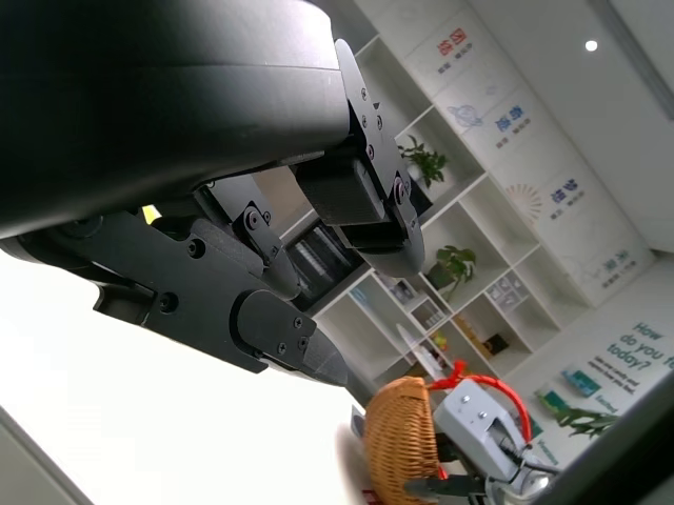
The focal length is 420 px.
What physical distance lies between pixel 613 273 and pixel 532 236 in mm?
781

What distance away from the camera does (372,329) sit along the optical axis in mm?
3765

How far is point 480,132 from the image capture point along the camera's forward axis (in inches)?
131.77

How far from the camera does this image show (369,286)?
12.163 ft

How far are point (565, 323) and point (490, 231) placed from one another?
1054 mm

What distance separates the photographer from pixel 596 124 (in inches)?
117.20

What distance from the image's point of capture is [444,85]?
3291 mm

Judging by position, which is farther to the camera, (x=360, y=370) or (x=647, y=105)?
(x=360, y=370)

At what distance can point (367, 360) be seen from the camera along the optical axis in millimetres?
3799

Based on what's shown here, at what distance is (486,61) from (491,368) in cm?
259.5

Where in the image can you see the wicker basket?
(399, 431)

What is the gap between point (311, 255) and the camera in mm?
3670

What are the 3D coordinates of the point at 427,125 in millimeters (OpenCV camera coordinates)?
(718, -1086, 3557)

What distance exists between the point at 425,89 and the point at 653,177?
173.5 centimetres

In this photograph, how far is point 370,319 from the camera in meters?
3.690

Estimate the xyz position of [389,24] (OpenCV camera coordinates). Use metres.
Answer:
(0.358, -1.771, 3.214)
